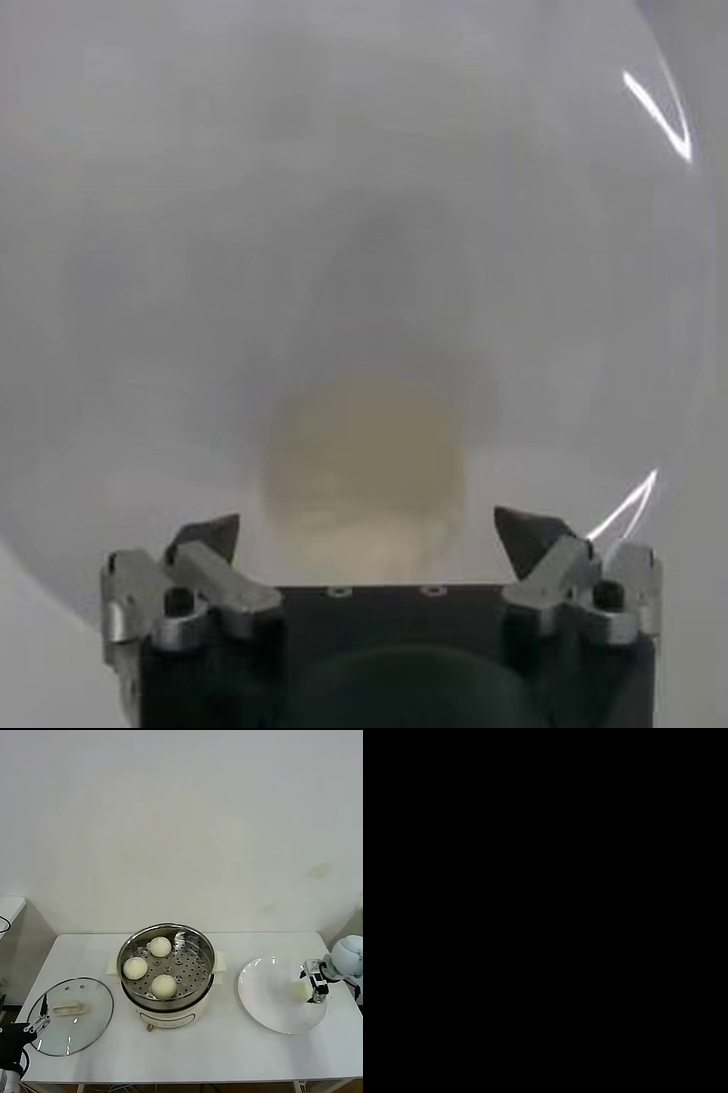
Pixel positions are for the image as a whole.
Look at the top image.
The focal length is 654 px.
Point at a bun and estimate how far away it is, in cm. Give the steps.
Location: (367, 461)
Opposite edges: (263, 485), (461, 476)
Size in the image = √((461 - 263)² + (485 - 476)²) = 198 px
Physical size ≈ 8.5 cm
Distance = focal length · physical size / size in the image = 654 · 8.5 / 198 = 28.1 cm
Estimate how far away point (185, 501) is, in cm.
24.8
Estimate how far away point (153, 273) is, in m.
0.239
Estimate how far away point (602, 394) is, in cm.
29.3
